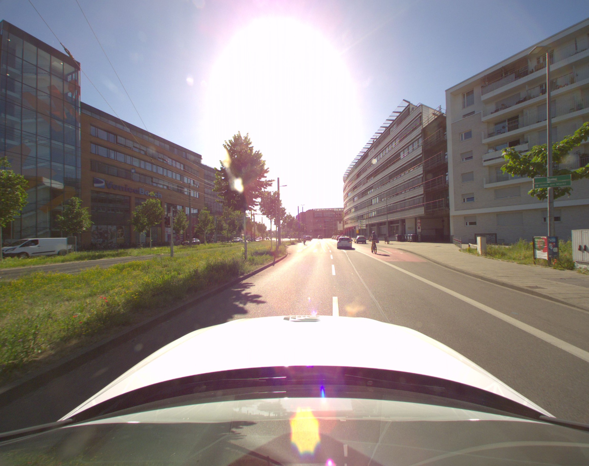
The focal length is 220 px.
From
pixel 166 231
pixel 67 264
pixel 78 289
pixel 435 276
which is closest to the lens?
pixel 78 289

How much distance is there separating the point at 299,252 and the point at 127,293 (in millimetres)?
14507

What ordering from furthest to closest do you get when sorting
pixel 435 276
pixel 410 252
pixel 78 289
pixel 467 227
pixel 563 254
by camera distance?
pixel 467 227 > pixel 410 252 > pixel 563 254 > pixel 435 276 > pixel 78 289

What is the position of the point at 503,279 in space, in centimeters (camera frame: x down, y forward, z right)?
(148, 684, 636)

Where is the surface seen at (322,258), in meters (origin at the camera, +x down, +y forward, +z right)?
(1.72, 14.35, 1.55)

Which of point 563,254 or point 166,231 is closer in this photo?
point 563,254

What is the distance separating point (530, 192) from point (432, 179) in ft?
90.4

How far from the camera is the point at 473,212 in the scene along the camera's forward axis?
28614mm

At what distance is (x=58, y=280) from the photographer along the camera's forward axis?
760cm

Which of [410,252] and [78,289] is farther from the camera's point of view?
[410,252]

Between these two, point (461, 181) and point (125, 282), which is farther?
point (461, 181)

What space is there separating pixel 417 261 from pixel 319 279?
7.98 m

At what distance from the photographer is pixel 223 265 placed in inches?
305

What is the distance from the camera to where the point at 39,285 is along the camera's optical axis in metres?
6.62

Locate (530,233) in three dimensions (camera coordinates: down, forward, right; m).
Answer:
(0.20, 24.71, 26.04)

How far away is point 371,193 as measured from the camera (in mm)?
57261

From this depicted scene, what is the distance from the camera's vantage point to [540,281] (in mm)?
6425

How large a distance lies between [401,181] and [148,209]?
40883 millimetres

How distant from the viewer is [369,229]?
61.4 meters

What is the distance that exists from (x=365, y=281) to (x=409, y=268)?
3.81 metres

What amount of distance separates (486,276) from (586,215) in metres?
26.1

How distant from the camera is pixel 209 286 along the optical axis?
5.86m

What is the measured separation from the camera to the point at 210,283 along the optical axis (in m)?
6.13
